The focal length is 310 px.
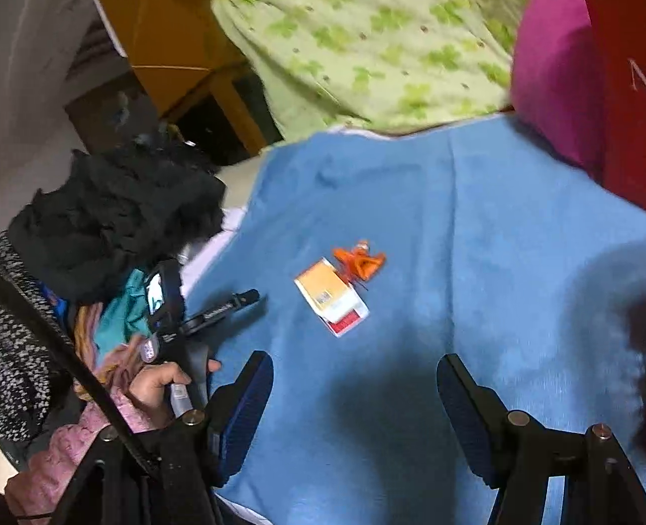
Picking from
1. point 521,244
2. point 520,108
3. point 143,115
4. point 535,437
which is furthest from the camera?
point 143,115

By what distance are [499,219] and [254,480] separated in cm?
40.3

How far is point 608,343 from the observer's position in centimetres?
16.3

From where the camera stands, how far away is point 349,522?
175 mm

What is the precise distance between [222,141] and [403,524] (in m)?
1.25

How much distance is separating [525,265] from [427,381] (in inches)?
6.24

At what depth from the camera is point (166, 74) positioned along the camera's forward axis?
0.94m

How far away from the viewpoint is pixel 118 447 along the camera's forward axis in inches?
2.41

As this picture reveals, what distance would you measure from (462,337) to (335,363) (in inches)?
5.17

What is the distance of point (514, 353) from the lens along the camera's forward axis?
8.29 inches

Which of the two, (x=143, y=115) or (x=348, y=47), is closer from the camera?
(x=348, y=47)

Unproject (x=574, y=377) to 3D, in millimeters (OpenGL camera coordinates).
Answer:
(191, -87, -165)

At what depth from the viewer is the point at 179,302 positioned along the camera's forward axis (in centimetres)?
35.4

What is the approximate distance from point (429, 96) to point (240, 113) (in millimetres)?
659

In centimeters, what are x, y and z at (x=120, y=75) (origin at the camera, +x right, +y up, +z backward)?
(-310.5, 279.5, -323.5)

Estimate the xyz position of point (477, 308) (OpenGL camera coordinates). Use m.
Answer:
(0.145, -0.043, -0.262)

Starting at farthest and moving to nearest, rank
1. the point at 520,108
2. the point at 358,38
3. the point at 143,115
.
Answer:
the point at 143,115
the point at 358,38
the point at 520,108

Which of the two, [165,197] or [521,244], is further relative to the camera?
[165,197]

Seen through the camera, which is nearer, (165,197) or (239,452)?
(239,452)

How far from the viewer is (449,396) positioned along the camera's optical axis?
0.10 meters

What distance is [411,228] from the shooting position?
1.340 ft

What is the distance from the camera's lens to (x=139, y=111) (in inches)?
130.55

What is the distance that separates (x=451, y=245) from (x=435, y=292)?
7.1 cm
